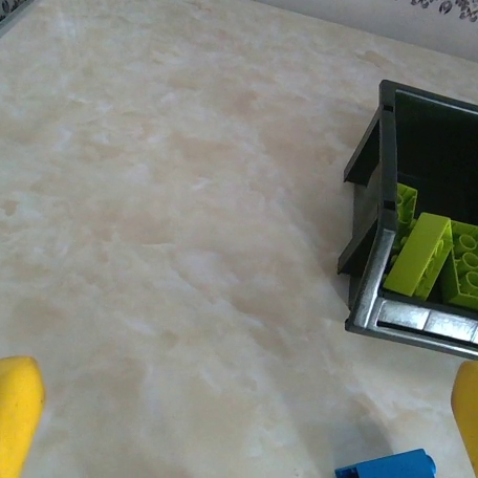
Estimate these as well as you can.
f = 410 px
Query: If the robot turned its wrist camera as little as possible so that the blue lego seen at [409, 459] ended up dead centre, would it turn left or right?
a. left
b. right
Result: b
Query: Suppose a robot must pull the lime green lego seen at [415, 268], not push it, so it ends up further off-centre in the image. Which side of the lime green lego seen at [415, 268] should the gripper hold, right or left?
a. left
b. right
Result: b
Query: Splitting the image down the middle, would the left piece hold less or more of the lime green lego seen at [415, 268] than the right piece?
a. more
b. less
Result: b
